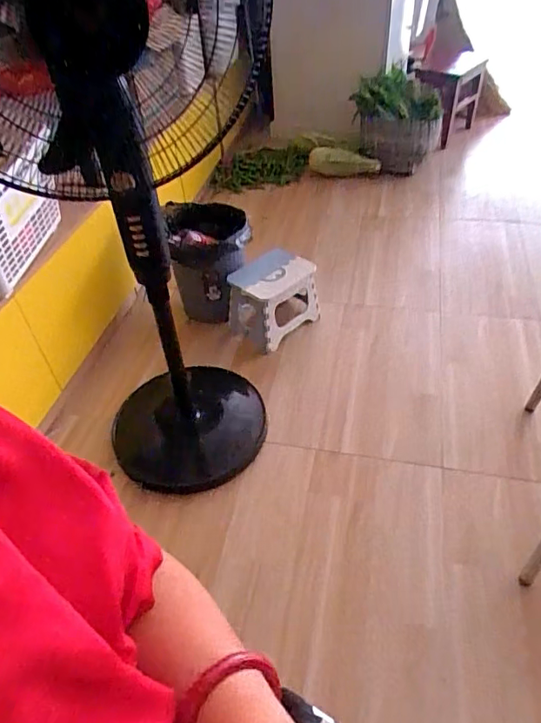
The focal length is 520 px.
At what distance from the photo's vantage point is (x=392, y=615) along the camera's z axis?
1028 mm

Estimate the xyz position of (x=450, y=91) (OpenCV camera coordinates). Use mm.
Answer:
(695, -1042, 1994)

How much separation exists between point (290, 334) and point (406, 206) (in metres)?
0.723

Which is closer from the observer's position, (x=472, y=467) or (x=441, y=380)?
(x=472, y=467)

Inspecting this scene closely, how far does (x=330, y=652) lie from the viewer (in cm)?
102.5

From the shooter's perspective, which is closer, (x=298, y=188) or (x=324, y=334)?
(x=324, y=334)

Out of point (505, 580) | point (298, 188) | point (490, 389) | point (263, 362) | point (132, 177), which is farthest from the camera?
point (298, 188)

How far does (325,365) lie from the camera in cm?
153.3

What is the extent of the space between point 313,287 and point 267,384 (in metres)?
0.314

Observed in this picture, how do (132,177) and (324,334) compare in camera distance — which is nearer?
(132,177)

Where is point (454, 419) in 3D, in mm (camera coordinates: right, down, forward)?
(474, 149, 1327)

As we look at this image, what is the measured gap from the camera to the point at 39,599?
220 mm

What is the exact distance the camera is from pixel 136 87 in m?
0.679

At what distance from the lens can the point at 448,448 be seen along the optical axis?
1291 millimetres

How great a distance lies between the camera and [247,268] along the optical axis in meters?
1.409

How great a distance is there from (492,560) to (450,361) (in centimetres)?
52.2

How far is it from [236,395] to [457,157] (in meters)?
1.706

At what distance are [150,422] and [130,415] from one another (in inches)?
2.48

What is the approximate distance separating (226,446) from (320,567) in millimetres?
481

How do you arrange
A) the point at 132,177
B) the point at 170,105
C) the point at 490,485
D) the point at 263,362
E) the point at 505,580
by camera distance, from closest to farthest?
the point at 170,105 < the point at 132,177 < the point at 505,580 < the point at 490,485 < the point at 263,362

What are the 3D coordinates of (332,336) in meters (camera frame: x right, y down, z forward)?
(0.184, -0.073, 1.522)

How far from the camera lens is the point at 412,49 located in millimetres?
2147

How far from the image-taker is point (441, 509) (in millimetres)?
1147
